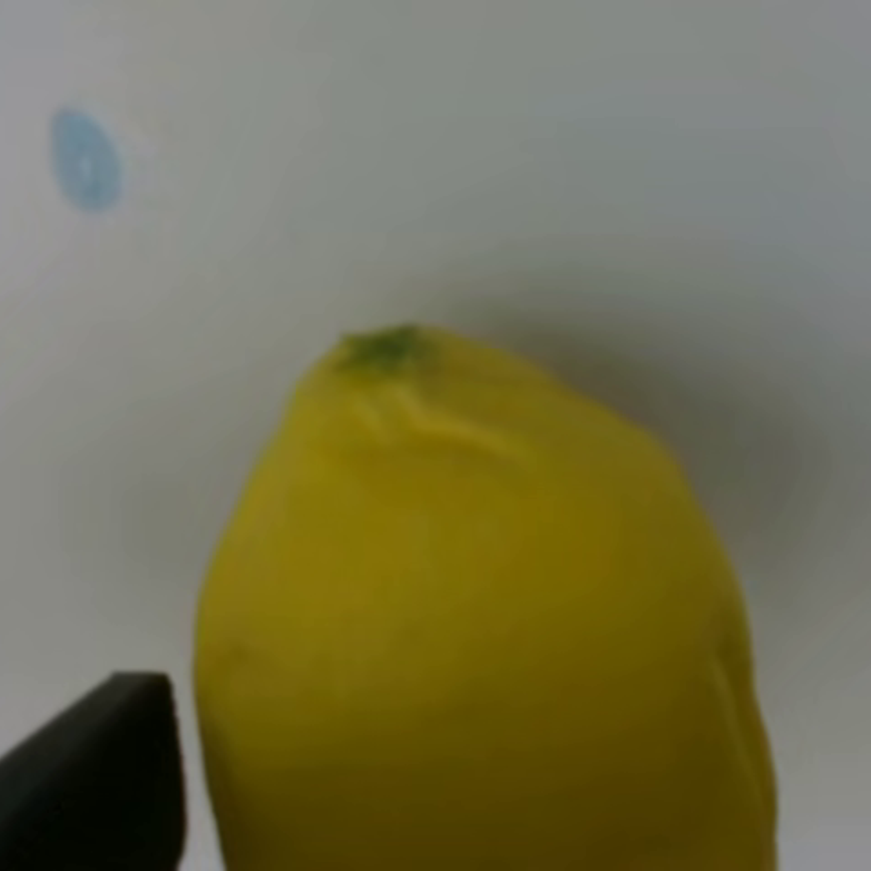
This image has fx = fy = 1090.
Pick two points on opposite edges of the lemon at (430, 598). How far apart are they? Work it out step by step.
Physical span ≈ 5.7 cm
Endpoints: (198, 598), (741, 598)
Span in pixels = 741 − 198 = 543 px
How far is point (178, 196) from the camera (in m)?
0.140
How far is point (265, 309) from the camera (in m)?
0.145
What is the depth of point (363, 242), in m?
0.144
